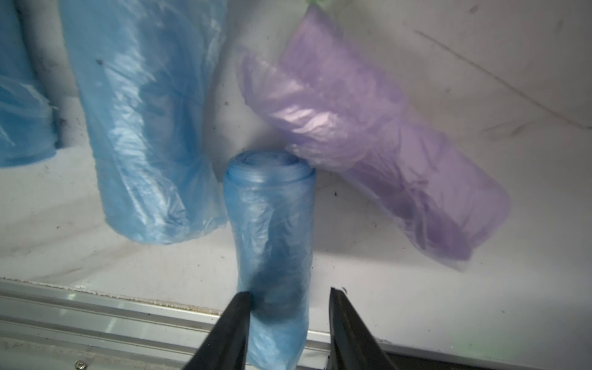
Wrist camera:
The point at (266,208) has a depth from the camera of 7.8 centimeters.
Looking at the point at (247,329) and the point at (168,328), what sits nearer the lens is the point at (247,329).
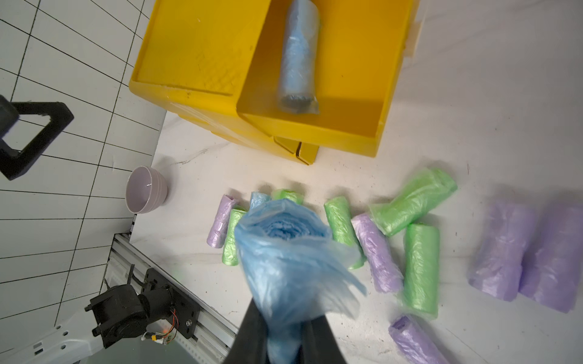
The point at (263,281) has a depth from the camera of 7.0 centimeters.
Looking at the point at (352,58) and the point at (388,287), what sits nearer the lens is the point at (352,58).
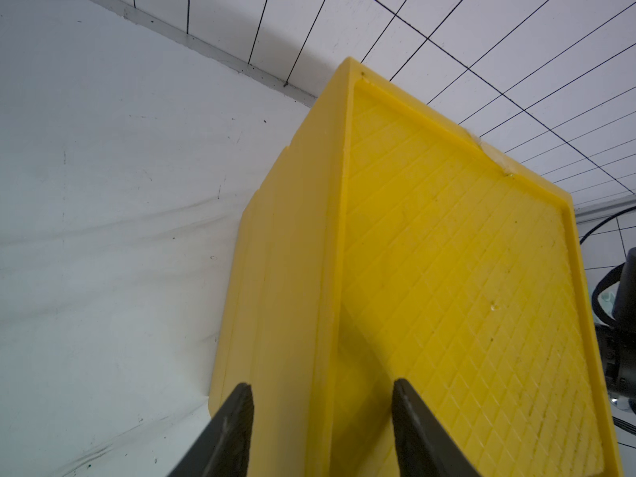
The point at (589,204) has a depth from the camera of 67.2 centimeters.
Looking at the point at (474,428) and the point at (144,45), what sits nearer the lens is the point at (474,428).
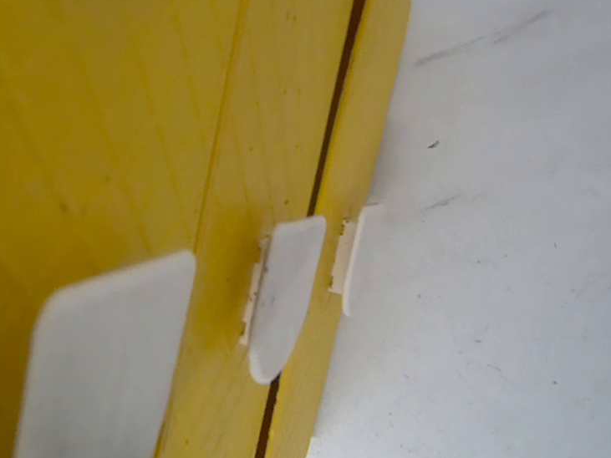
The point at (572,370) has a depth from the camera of 23.2 centimeters.
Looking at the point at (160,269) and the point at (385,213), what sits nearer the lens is the point at (160,269).
